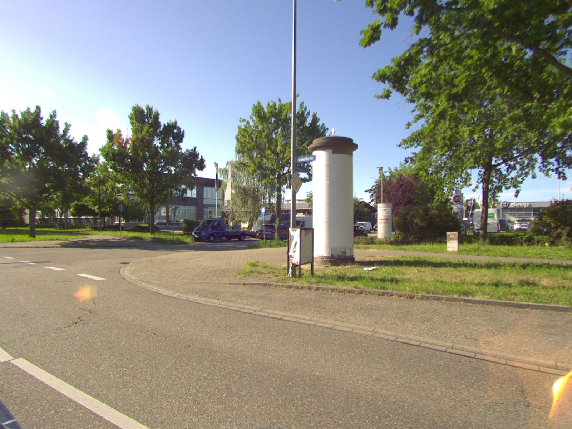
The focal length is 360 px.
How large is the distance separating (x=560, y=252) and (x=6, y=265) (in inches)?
847

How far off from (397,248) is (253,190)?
91.1 feet

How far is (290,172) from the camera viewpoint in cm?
2496

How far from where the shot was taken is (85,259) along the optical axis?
15829 millimetres

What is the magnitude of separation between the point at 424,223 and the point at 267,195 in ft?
101

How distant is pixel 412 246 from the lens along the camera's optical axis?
19.7 m

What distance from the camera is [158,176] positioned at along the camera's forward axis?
31672 mm

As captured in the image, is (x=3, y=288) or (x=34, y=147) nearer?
(x=3, y=288)

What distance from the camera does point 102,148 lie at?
3159 centimetres

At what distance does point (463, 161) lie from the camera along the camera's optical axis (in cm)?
1690

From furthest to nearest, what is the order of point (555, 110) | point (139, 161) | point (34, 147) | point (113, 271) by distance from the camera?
point (139, 161)
point (34, 147)
point (113, 271)
point (555, 110)

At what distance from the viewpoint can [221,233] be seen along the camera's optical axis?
3157cm

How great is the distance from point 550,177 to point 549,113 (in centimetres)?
574

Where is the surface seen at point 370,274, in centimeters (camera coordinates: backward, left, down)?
(-1004, -233, 160)

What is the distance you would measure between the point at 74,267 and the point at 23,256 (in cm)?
711

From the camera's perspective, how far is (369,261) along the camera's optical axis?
13093 mm

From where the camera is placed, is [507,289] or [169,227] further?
[169,227]

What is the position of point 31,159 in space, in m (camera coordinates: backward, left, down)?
(-26.23, 19.60, -4.14)

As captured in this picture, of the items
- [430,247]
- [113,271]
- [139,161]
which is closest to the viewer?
[113,271]

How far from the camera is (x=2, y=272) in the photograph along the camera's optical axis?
11.4m

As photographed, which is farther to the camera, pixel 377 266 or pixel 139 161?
pixel 139 161

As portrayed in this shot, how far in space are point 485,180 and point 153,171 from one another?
2538 cm

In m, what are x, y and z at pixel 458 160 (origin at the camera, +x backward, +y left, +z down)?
(-17.72, -8.26, -2.53)
